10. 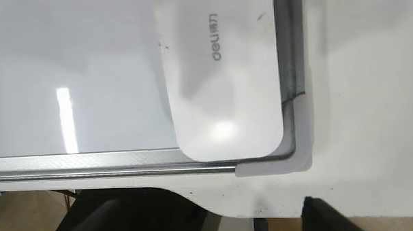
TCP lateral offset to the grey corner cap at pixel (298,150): 5.6 centimeters to the right.
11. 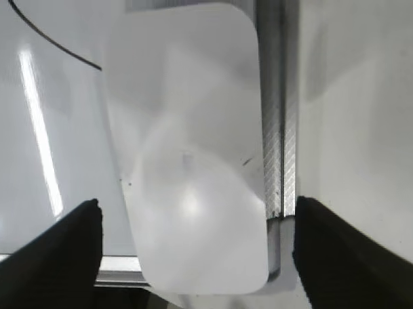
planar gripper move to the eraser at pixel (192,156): 0.1 centimeters to the left / 1.7 centimeters up.
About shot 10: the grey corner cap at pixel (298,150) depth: 20.8 centimeters.
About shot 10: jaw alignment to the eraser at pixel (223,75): 0.8 centimeters to the right / 3.6 centimeters up.
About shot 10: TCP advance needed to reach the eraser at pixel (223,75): 7.9 centimeters.
